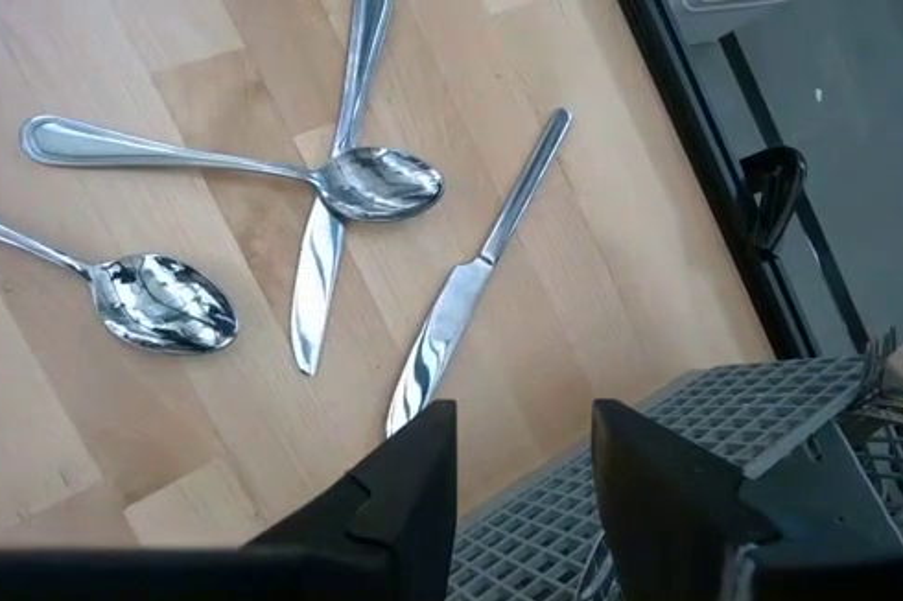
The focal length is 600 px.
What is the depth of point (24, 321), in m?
0.243
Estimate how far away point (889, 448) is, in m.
0.295
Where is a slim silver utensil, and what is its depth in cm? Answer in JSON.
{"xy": [450, 314], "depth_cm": 31.7}
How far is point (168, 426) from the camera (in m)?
0.260
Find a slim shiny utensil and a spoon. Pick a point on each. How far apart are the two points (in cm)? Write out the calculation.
Slim shiny utensil: pixel (319, 257), depth ≈ 29.3 cm
Spoon: pixel (376, 185), depth ≈ 28.6 cm
Gap in the image plane ≈ 4.4 cm
Depth gap = 29.3 − 28.6 = 0.7 cm
Distance = √(gap in the image plane² + depth gap²) = √(4.4² + 0.7²) = 4.5 cm
